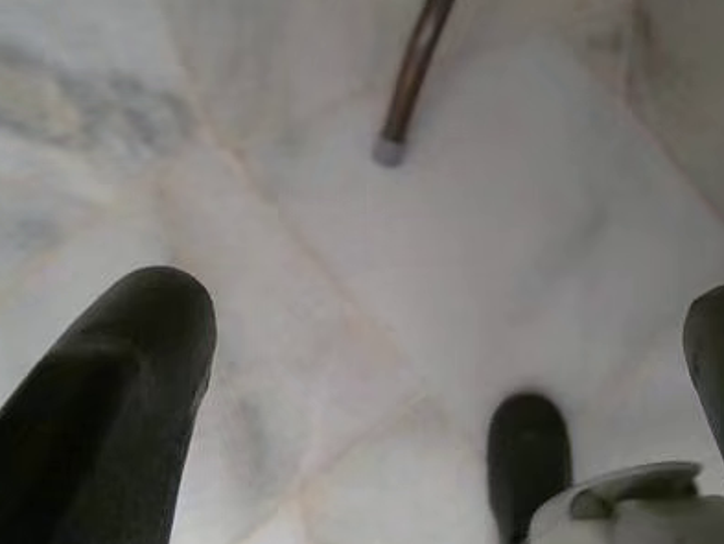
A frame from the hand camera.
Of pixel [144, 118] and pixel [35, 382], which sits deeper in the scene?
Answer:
pixel [144, 118]
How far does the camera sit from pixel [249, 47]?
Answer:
around 668 mm
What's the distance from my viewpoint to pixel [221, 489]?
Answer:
around 638 mm
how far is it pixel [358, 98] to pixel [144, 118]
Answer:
around 190 mm
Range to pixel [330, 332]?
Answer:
around 638 mm
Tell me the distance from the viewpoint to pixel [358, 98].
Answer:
around 652 mm
